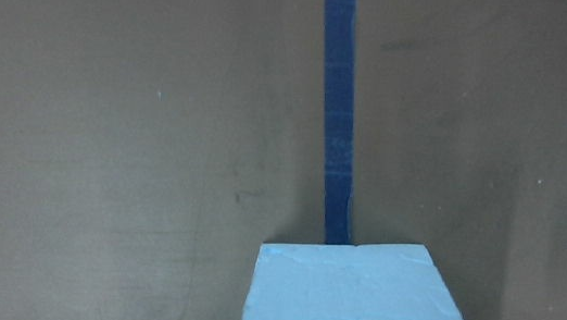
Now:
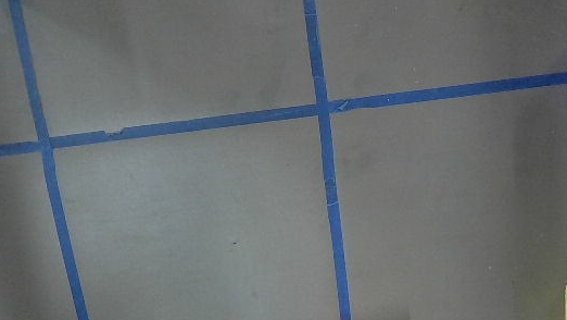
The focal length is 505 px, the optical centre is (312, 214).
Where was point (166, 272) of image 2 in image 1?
out of view
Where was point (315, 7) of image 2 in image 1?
[354, 149]
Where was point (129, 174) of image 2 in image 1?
out of view
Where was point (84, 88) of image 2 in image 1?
out of view
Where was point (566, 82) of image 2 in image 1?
out of view
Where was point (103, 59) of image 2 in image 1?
out of view
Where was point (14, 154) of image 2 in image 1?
out of view
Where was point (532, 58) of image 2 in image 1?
out of view
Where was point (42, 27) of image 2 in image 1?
out of view
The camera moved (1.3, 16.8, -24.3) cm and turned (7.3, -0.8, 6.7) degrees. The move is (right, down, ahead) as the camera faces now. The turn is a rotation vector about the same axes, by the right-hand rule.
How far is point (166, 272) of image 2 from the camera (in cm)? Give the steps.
Match in image 1: out of view, so can't triangulate
Estimated depth ≈ 46.2 cm
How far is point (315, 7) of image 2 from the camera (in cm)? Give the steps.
Match in image 1: (354, 149)
Lens distortion: small
Without the rotation = (354, 149) rotated by (-7.3, 0.8, -6.7) degrees = (357, 209)
Shift in y = 209 − 7 = 202 px
Pixels from centre = 209 − 214 = -5 px
Depth = (focal length × move down − pixels from centre × move ahead) ÷ shift = (505 × 16.8 − (-5) × (-24.3)) ÷ 202 = (8484 − 121.5) ÷ 202 = 8362.5 ÷ 202 = 41.4 cm
